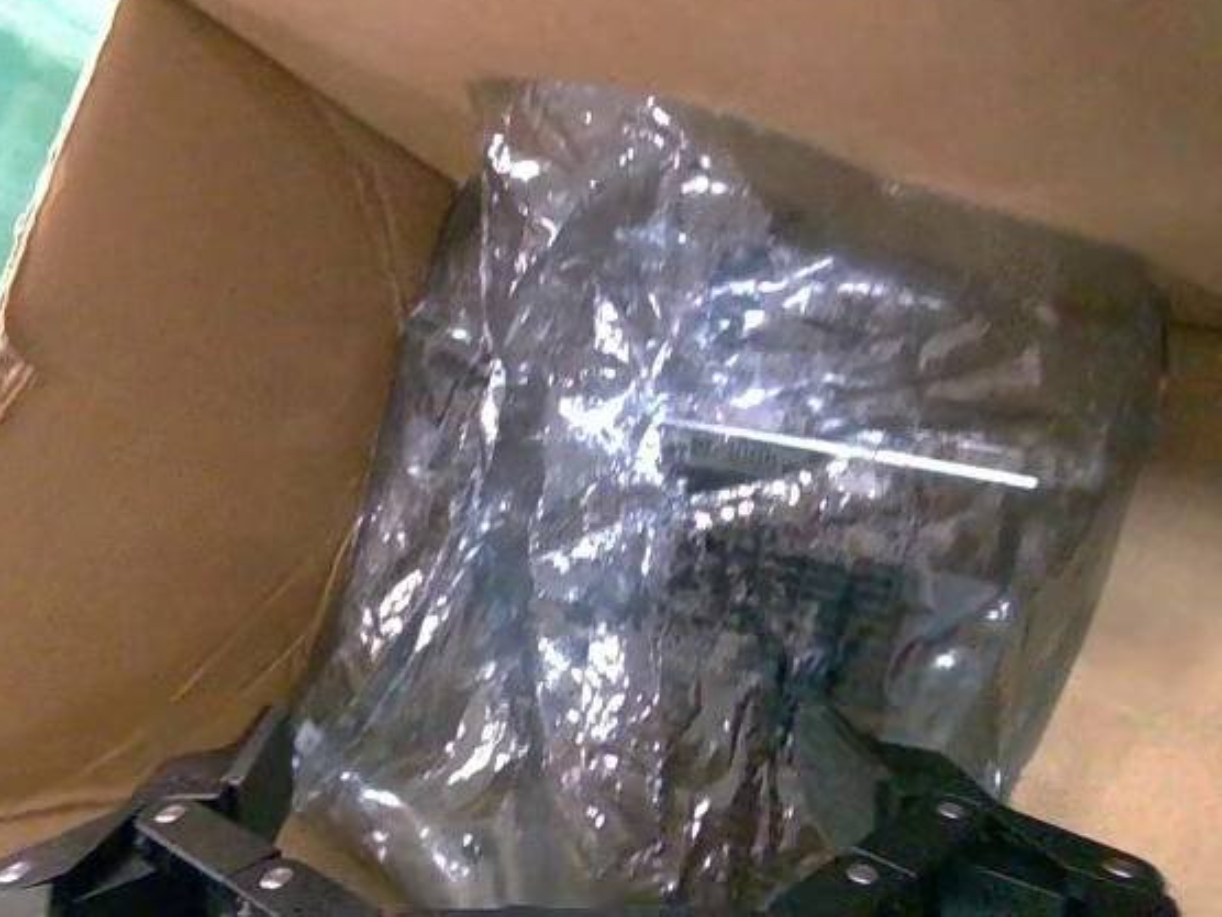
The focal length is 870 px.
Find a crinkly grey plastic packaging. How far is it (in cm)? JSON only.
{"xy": [765, 434], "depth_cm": 19.7}
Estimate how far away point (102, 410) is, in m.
0.231
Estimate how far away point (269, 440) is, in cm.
27.6
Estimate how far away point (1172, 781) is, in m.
0.184
